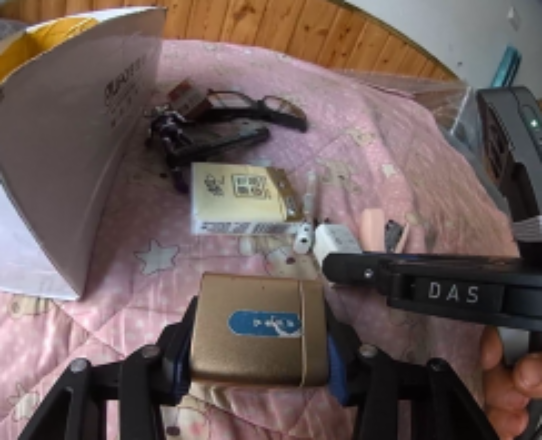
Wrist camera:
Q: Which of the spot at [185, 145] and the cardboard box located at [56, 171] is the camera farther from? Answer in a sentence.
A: The spot at [185, 145], it's more distant.
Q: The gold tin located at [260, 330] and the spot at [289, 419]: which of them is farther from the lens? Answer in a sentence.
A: That would be the spot at [289, 419].
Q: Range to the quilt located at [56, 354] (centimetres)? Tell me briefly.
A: Close to 8.8 cm.
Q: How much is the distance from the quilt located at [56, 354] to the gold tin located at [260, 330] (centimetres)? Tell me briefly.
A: Around 12.3 cm, point to point.
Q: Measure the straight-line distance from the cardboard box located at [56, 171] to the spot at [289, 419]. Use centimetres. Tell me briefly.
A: About 17.7 cm apart.
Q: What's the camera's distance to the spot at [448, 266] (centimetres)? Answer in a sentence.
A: I'd say 6.5 cm.
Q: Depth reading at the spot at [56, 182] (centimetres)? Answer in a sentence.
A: The spot at [56, 182] sits about 8.7 cm away.
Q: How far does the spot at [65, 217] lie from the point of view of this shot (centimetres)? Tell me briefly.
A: Close to 10.0 cm.
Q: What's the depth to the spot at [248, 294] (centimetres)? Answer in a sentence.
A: Its depth is about 9.4 cm.
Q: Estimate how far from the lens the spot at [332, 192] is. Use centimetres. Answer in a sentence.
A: The spot at [332, 192] sits about 24.8 cm away.
